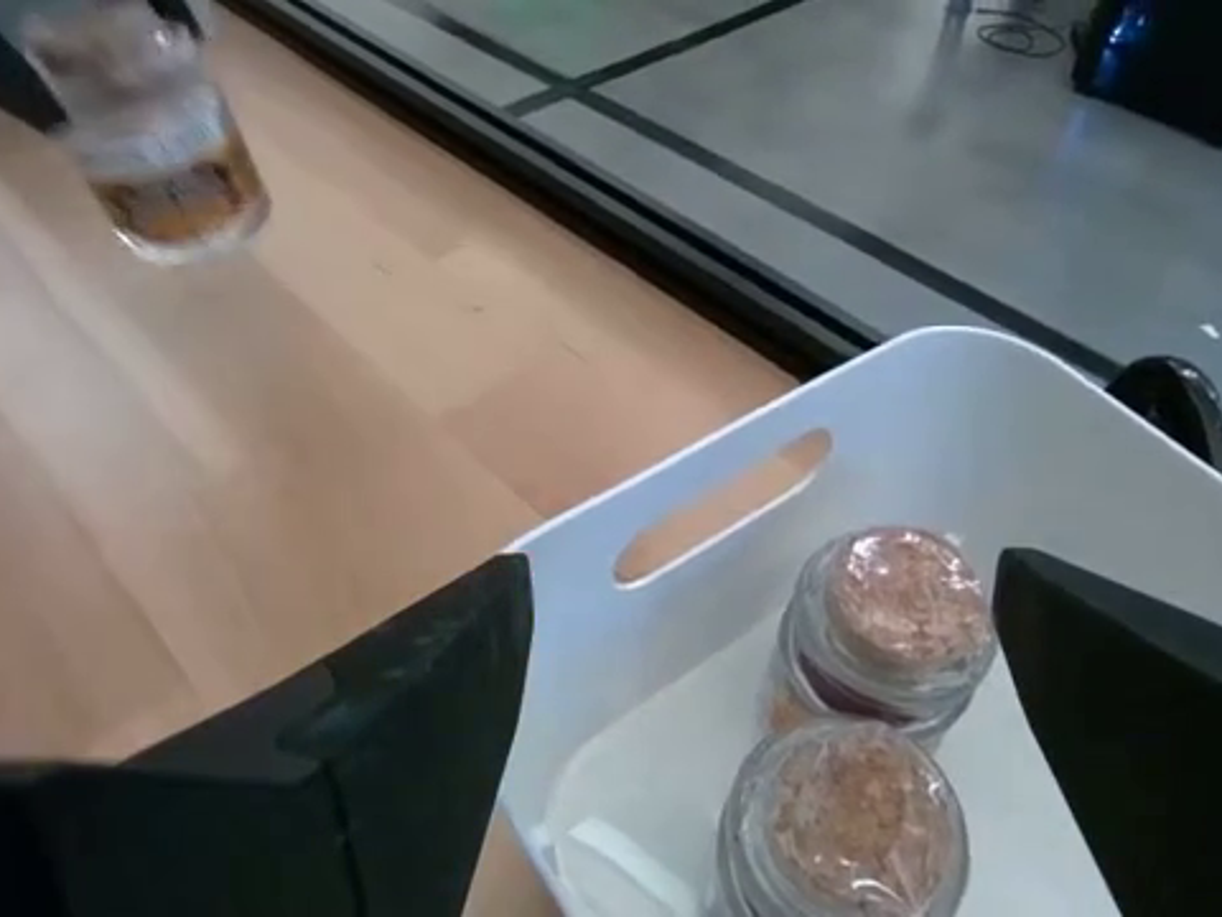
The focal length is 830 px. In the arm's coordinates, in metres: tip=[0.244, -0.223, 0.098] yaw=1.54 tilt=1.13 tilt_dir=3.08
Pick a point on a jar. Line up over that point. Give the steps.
Jar: at (843, 844)
Spot straight below the gripper: (692, 865)
Offset right in the picture: about 0.018 m
Offset up in the picture: about -0.015 m (measured in the arm's xy plane; from this camera angle, the point appears above the landing spot)
Picture right, in the arm's axes = (cos(yaw), sin(yaw)) = (cos(1.54), sin(1.54)) = (0.031, 1.000)
Picture up, in the arm's axes = (-sin(yaw), cos(yaw)) = (-1.000, 0.031)
Move = offset right * picture right + offset up * picture up = 0.018 * (0.031, 1.000) + (-0.015) * (-1.000, 0.031) = (0.016, 0.018) m
New position = tip + move = (0.244, -0.223) + (0.016, 0.018) = (0.260, -0.205) m
Distance to move = sqrt(0.016^2 + 0.018^2) = 0.024 m
Lined up before moving (within 0.02 m)? 0.024 >= 0.02, so no
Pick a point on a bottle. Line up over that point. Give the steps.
Bottle: at (154, 136)
Spot straight below the gripper: (692, 865)
Offset right in the picture: about -0.145 m
Offset up in the picture: about 0.145 m
Picture right, in the arm's axes = (cos(yaw), sin(yaw)) = (cos(1.54), sin(1.54)) = (0.031, 1.000)
Picture up, in the arm's axes = (-sin(yaw), cos(yaw)) = (-1.000, 0.031)
Move = offset right * picture right + offset up * picture up = -0.145 * (0.031, 1.000) + 0.145 * (-1.000, 0.031) = (-0.149, -0.141) m
New position = tip + move = (0.244, -0.223) + (-0.149, -0.141) = (0.095, -0.364) m
Distance to move = sqrt((-0.149)^2 + (-0.141)^2) = 0.205 m
Lined up before moving (within 0.02 m)? 0.205 >= 0.02, so no
